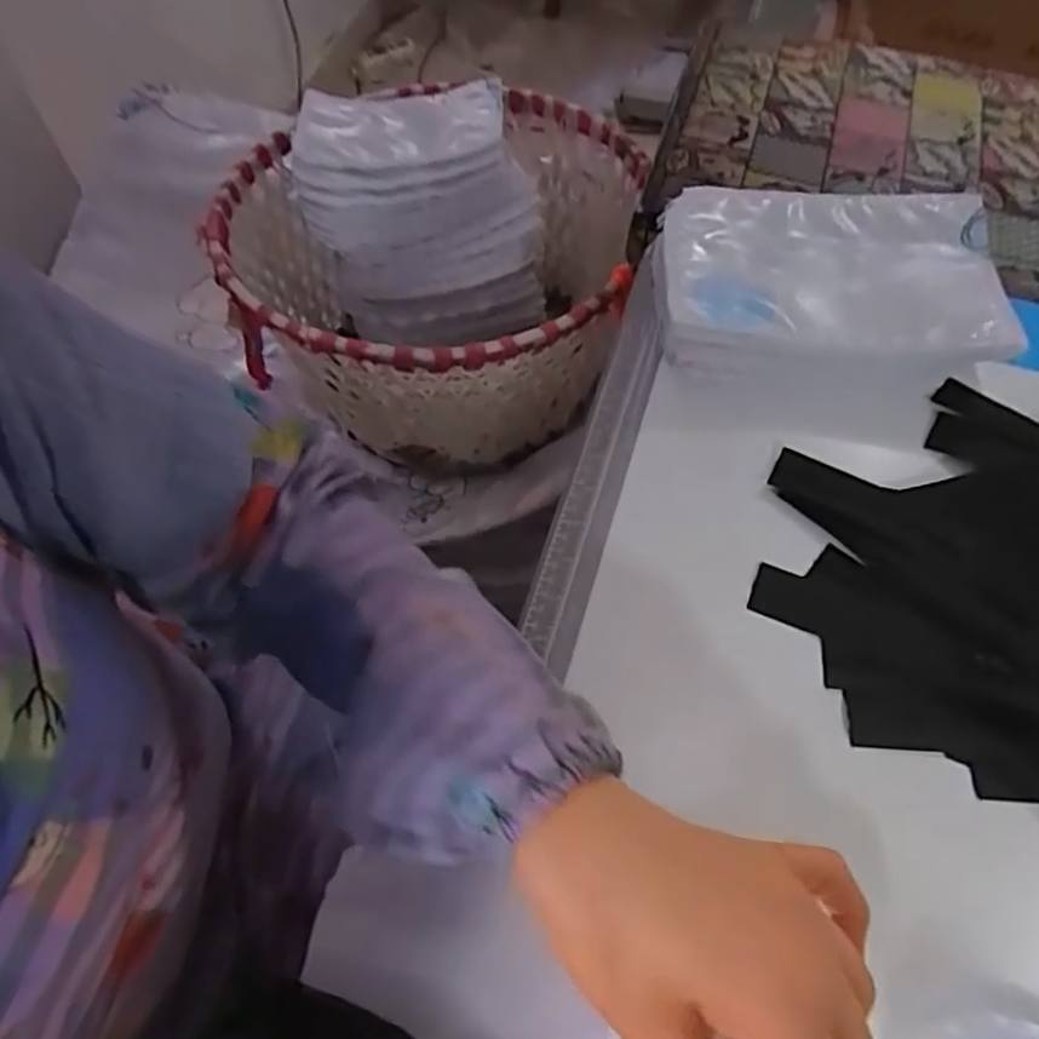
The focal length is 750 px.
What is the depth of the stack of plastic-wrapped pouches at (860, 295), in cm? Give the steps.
Edge pixels: (656, 288), (995, 266)
Physical span ≈ 22.4 cm
Span in the image = √((995 − 656)² + (288 − 266)²) = 340 px
Distance from the camera = focal length × physical span ÷ span in the image = 750 × 22.4 ÷ 340 = 49.4 cm
